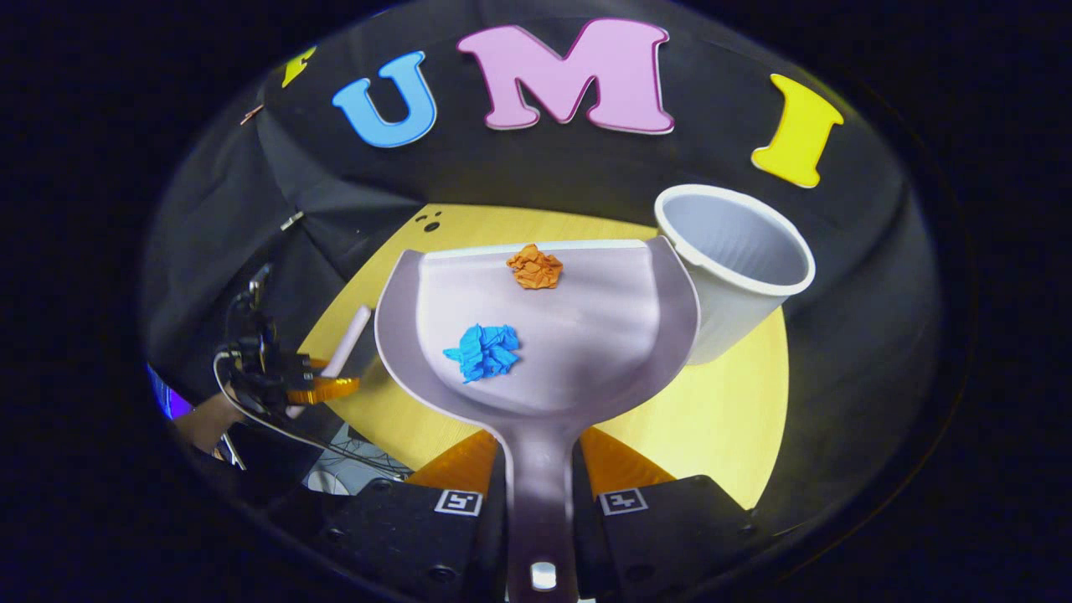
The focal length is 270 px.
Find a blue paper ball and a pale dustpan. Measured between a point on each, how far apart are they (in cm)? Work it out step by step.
Blue paper ball: pixel (483, 352), depth ≈ 16.1 cm
Pale dustpan: pixel (586, 334), depth ≈ 16.4 cm
Gap in the image plane ≈ 6.5 cm
Depth gap = 16.4 - 16.1 = 0.3 cm
Distance = sqrt(gap in the image plane^2 + depth gap^2) = sqrt(6.5^2 + 0.3^2) = 6.5 cm
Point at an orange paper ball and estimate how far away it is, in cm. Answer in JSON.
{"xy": [536, 266], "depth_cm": 17.9}
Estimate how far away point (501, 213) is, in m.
0.488
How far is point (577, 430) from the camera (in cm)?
11.3
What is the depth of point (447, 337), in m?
0.172
